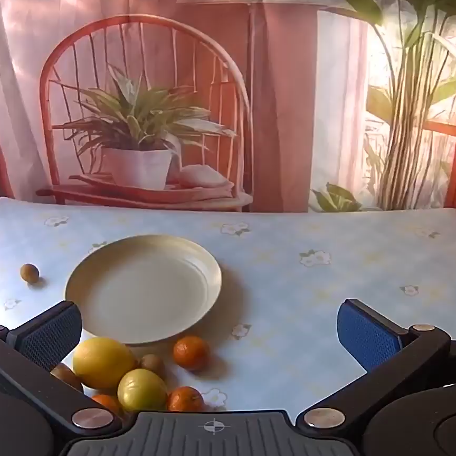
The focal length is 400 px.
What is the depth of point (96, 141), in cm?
73.9
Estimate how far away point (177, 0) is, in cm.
57.0
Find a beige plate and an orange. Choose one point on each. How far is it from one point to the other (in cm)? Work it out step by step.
Beige plate: at (143, 288), depth ≈ 49.9 cm
Orange: at (190, 352), depth ≈ 38.0 cm
Offset in the image plane ≈ 7.9 cm
Depth offset = 49.9 - 38.0 = 11.9 cm
Total distance = √(offset in the image plane² + depth offset²) = √(7.9² + 11.9²) = 14.3 cm
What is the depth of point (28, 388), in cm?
6.4
